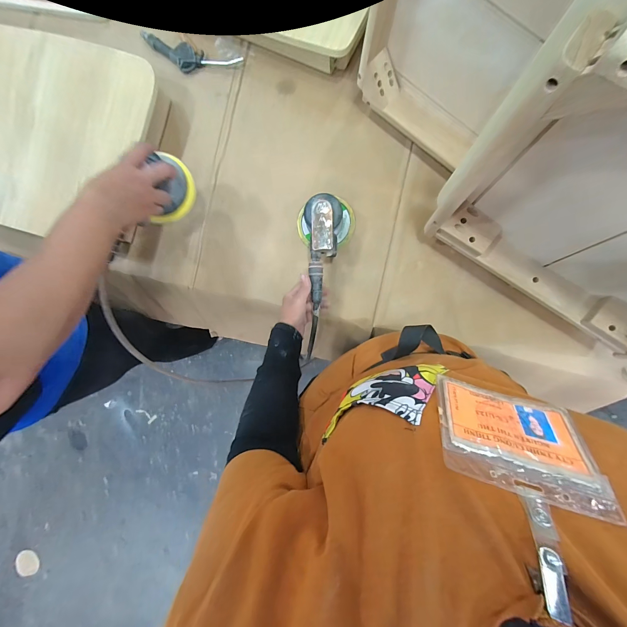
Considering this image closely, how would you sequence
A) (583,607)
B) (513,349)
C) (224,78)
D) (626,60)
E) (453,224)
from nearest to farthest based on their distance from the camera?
(583,607) < (626,60) < (453,224) < (513,349) < (224,78)

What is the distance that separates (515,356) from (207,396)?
123.1 cm

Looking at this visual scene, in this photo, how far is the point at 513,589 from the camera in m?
0.141

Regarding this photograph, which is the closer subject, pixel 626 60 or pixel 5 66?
pixel 626 60

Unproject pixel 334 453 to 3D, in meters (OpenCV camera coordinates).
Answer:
(0.014, 0.096, 0.201)

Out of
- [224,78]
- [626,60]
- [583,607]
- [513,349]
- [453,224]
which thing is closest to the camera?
[583,607]

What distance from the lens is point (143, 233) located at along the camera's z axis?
0.641 metres

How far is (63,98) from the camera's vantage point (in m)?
0.585

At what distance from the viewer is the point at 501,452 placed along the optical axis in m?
0.191

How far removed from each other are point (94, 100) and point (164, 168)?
1.087ft

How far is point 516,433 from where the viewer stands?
20.6cm

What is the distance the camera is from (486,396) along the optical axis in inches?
9.19

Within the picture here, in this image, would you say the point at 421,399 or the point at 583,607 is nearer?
the point at 583,607

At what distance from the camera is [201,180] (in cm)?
61.8

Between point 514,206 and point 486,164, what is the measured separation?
0.419ft

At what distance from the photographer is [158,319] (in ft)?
2.638

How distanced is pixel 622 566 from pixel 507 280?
44.7cm

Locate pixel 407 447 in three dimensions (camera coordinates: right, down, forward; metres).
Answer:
(0.062, 0.088, 0.193)

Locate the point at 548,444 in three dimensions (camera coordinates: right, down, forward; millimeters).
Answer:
(162, 90, 201)

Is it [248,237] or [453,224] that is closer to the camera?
[453,224]

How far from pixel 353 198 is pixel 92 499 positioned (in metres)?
1.890

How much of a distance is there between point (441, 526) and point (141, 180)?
0.509m

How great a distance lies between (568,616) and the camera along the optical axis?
133 millimetres
